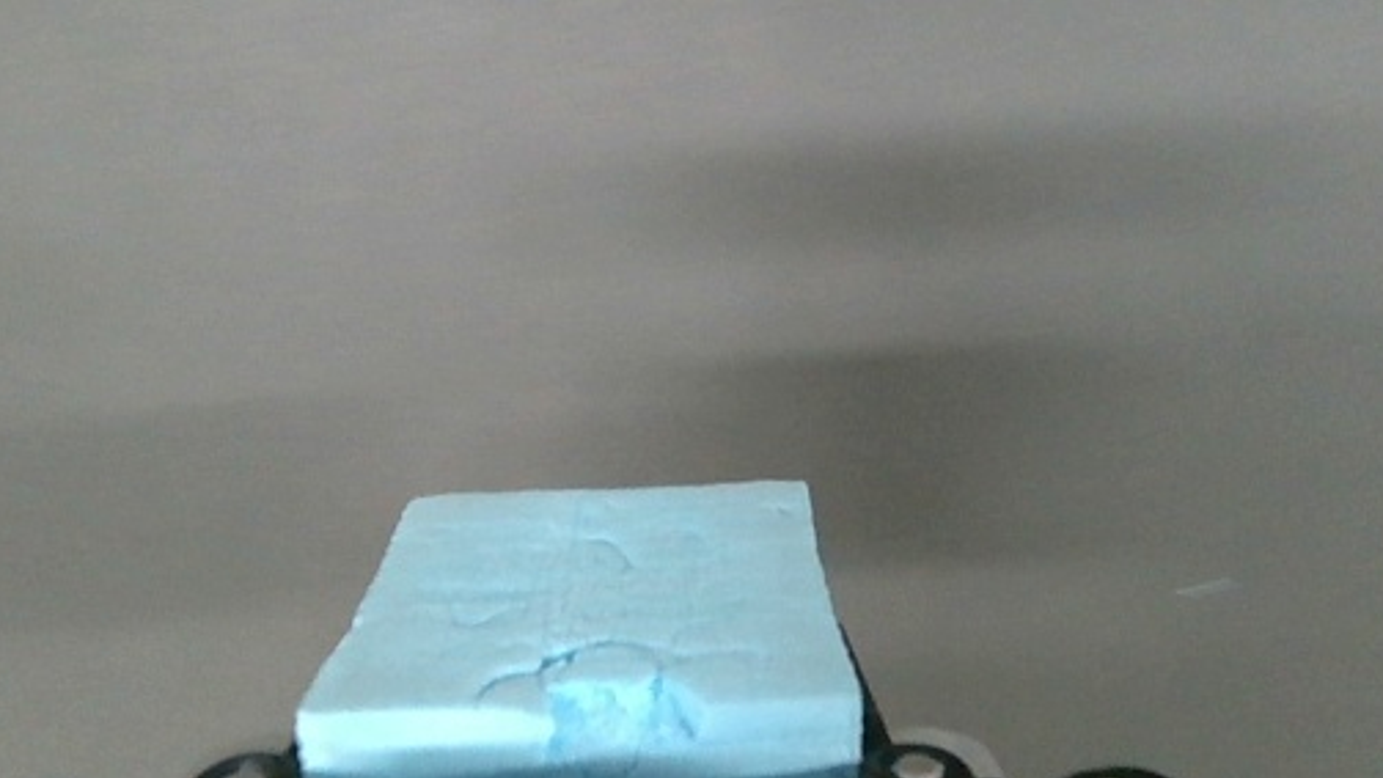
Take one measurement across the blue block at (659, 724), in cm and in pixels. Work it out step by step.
True size ≈ 6.1 cm
Endpoints: (298, 724), (859, 724)
Apparent size = 859 − 298 = 561 px
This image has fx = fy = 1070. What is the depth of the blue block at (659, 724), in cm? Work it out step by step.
Depth = focal length × true size ÷ apparent size = 1070 × 6.1 ÷ 561 = 11.6 cm
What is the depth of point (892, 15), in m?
0.295
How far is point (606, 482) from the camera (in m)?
0.333
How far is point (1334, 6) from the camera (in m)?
0.295
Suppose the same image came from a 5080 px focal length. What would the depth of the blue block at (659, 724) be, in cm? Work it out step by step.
Depth = focal length × true size ÷ apparent size = 5080 × 6.1 ÷ 561 = 55.2 cm
